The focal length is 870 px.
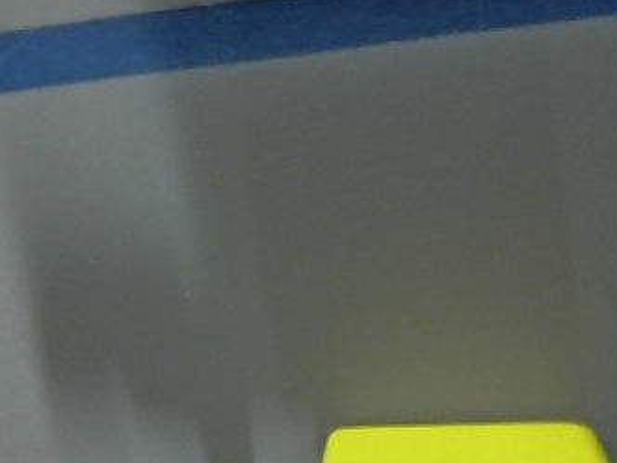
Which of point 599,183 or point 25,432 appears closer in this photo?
point 599,183

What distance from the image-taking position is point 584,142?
151mm

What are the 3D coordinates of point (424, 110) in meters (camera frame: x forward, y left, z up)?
(0.153, -0.021, 0.021)

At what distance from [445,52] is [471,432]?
0.069 meters

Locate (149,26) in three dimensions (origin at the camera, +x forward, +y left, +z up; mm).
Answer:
(154, 27, 35)

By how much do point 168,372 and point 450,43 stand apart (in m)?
0.081

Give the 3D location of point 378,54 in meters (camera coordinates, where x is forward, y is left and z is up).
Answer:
(0.151, -0.012, 0.031)

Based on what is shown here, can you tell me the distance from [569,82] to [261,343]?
0.245ft

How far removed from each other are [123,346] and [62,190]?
0.103ft

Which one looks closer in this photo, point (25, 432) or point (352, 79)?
point (352, 79)

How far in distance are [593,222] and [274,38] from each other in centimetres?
6.6

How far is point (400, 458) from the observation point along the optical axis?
5.96 inches

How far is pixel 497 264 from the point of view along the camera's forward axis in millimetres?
159

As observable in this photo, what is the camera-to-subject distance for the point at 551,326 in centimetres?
16.1

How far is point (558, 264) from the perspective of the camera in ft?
0.516

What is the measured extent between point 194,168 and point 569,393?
0.082 m

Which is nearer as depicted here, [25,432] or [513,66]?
[513,66]

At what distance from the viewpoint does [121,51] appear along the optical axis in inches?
6.13

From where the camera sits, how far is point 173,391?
0.562 feet

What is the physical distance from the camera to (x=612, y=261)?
0.156 meters

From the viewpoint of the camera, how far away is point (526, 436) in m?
0.156
